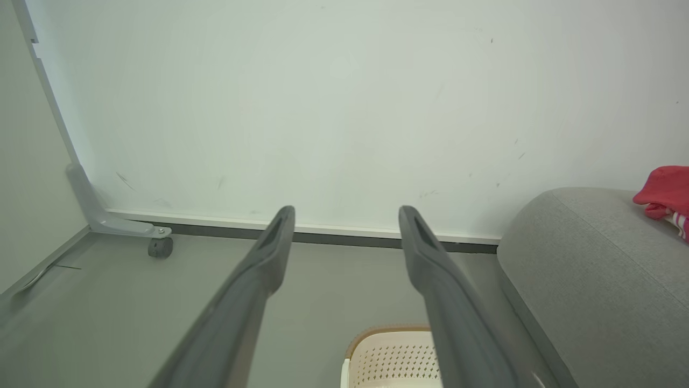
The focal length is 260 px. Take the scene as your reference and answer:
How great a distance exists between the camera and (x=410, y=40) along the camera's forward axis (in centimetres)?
53.8

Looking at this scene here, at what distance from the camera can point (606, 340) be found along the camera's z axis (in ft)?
1.303

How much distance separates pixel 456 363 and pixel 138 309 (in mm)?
738

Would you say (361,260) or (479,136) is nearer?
(479,136)

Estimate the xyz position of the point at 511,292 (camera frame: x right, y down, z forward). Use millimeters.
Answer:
(407, 217, 629)

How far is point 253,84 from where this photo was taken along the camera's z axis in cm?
57.5

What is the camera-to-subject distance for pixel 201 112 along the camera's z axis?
60.1 cm

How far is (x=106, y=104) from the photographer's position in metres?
0.579

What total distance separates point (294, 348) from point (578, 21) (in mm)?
921

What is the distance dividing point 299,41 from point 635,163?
0.963 metres

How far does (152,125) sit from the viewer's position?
61.1cm

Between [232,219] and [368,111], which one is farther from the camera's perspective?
[232,219]

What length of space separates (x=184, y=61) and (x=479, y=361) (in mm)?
704

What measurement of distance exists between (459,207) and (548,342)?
0.377 metres

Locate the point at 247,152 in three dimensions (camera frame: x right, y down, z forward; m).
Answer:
(-0.248, -0.131, 0.655)

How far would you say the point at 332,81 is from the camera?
0.577 m

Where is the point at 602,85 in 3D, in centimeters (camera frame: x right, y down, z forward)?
(61.1, -28.3, 58.8)

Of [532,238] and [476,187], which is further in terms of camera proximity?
[476,187]

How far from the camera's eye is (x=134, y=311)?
0.564 metres

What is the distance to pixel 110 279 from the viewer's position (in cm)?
61.9

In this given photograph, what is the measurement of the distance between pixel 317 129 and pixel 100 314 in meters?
0.646
